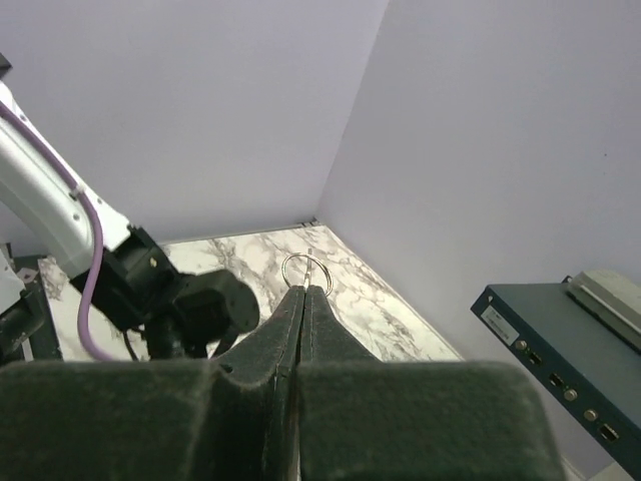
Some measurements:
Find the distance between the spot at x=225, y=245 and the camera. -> 92.8cm
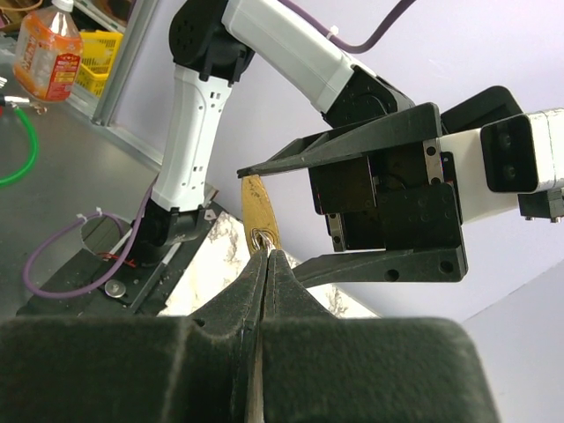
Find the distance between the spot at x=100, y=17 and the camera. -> 196.0cm
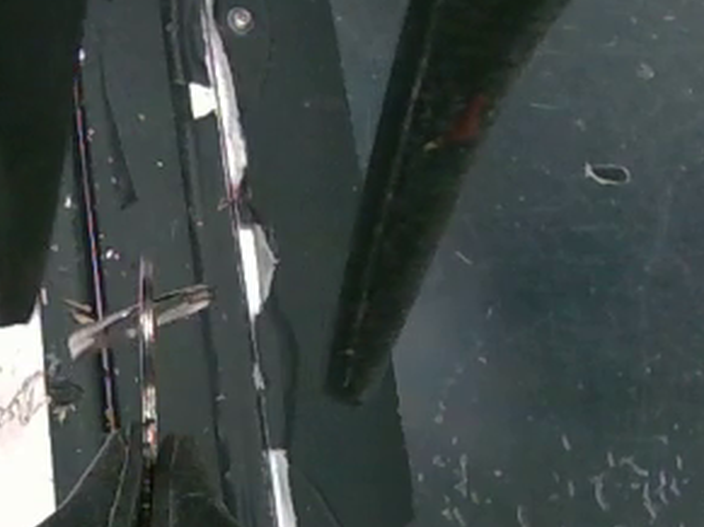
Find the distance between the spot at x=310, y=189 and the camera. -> 42.9cm
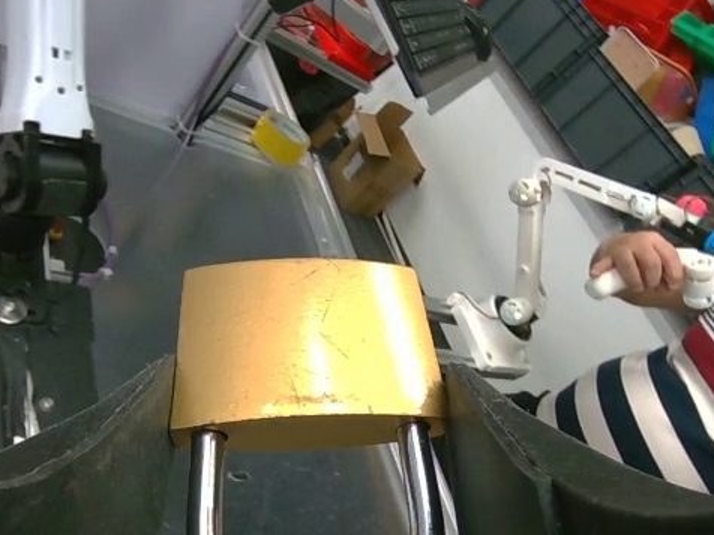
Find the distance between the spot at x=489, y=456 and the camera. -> 9.8cm
